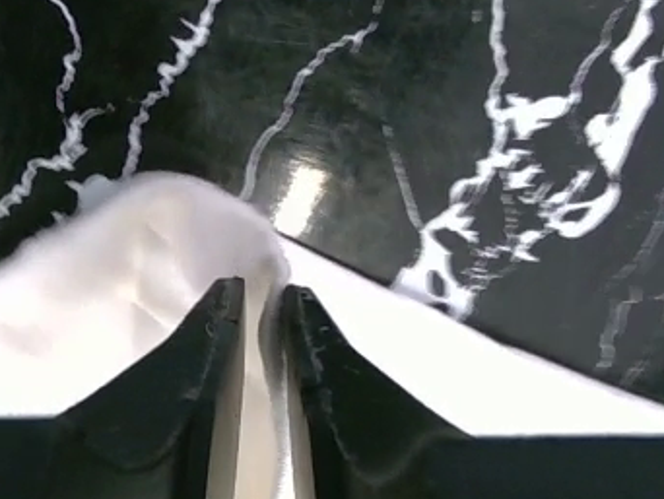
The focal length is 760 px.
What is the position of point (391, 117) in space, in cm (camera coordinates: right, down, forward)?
(1.3, -3.1, 17.5)

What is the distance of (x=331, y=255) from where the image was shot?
184mm

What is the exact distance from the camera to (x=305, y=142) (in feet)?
0.551

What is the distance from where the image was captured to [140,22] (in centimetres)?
14.1

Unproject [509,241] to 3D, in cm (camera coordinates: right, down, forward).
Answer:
(4.8, -0.2, 20.9)

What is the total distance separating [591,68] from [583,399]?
109 mm

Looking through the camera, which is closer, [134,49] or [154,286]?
[134,49]

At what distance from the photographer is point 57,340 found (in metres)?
0.158

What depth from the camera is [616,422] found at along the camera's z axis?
0.261m

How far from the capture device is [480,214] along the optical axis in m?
0.200

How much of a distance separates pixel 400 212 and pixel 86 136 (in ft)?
0.259

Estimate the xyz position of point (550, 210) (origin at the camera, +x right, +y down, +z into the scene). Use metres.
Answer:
(0.059, -0.011, 0.210)

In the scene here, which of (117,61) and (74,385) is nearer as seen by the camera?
(117,61)

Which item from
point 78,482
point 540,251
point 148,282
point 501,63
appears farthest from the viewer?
point 540,251

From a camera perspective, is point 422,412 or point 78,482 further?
point 422,412

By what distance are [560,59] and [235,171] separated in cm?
8.8

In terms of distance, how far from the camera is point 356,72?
16.6 cm

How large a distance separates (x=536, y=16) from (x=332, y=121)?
57mm

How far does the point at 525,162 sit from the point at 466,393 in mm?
69

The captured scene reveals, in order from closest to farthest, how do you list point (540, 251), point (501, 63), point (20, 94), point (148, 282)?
point (20, 94) → point (148, 282) → point (501, 63) → point (540, 251)

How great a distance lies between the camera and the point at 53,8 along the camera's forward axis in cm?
13.3

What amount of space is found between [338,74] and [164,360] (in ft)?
0.282

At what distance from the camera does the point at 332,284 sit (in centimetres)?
18.8
